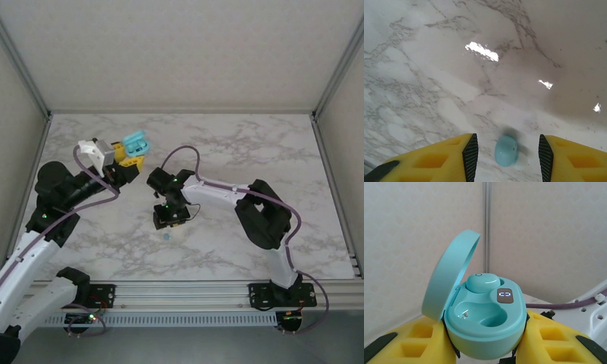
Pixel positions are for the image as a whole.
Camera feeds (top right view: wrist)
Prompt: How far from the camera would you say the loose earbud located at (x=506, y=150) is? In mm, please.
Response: 113 mm

